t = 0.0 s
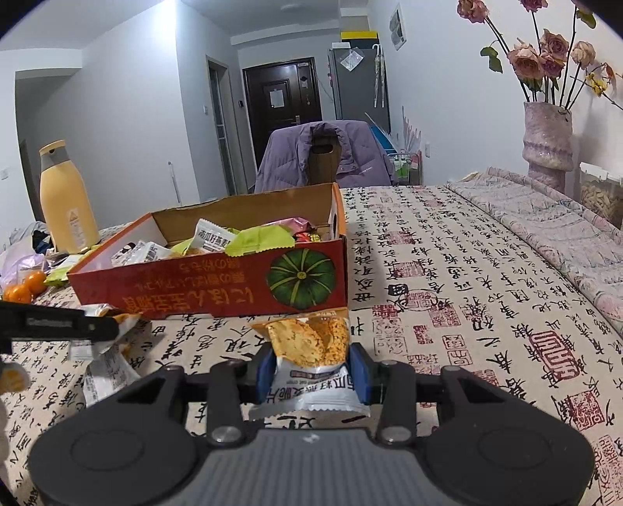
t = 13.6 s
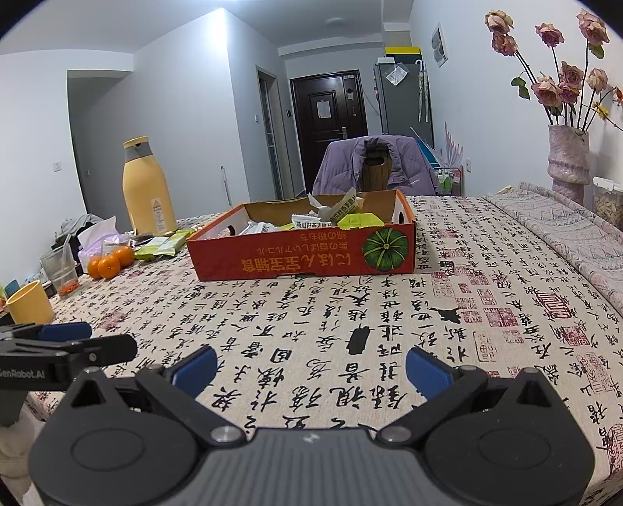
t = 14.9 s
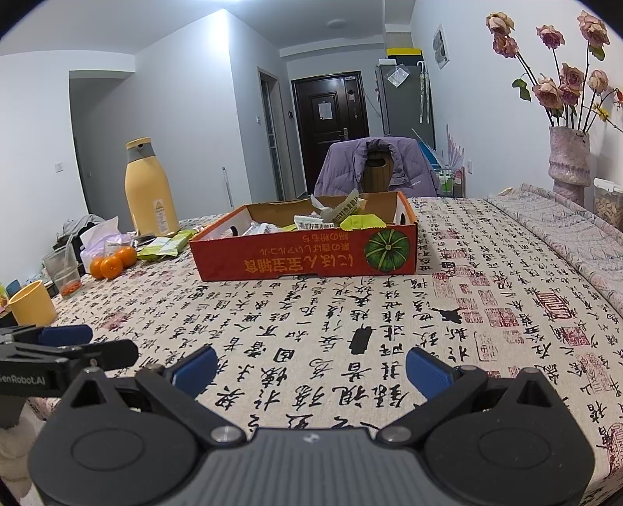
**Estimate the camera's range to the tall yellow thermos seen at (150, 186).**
696 mm

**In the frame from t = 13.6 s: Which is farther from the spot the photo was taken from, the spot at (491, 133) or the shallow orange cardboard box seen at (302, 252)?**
the spot at (491, 133)

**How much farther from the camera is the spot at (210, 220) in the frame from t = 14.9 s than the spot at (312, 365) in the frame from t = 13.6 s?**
632 mm

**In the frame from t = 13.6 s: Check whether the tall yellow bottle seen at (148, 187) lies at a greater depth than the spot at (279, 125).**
no

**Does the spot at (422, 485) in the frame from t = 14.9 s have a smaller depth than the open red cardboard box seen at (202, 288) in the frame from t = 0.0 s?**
yes

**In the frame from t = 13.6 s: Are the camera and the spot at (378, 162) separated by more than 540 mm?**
yes

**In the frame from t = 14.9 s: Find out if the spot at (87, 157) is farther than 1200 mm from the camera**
yes

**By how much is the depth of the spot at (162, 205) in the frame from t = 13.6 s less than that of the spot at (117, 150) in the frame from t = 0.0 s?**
1642 mm

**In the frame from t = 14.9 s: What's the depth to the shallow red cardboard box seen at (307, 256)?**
388 mm

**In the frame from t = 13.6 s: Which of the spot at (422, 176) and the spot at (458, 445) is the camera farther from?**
the spot at (422, 176)

